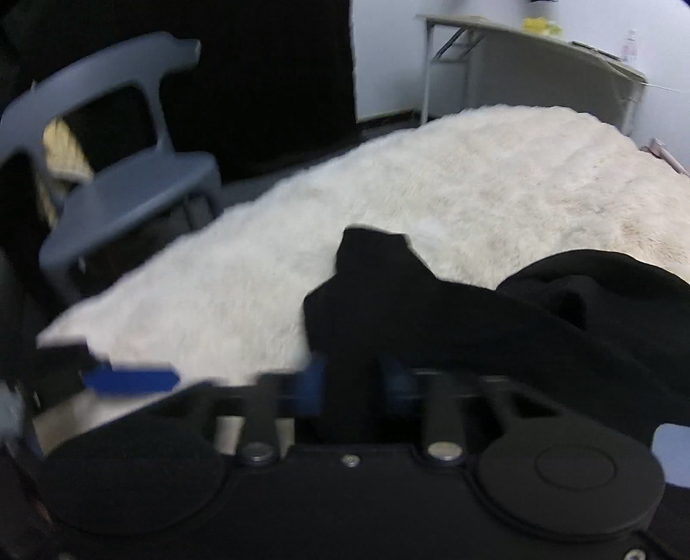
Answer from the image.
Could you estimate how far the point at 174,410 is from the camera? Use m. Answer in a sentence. The depth is 0.072m.
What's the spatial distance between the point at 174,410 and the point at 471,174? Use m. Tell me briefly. Roughly 0.369m.
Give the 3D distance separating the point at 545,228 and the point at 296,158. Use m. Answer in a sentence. My estimate is 1.418m.
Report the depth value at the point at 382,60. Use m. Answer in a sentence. I'd estimate 1.511m.
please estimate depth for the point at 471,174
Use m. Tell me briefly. Maybe 0.345m.
